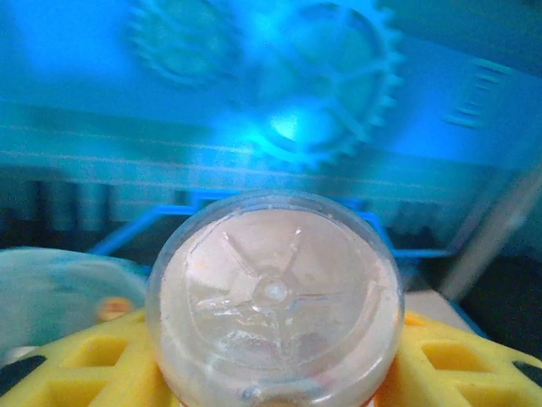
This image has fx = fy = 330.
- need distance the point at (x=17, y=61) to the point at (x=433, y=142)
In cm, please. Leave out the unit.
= 66.4
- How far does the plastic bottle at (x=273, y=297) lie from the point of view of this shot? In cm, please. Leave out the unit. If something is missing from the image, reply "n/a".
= 7.0
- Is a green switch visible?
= Nope.
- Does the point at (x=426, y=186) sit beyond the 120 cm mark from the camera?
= Nope.
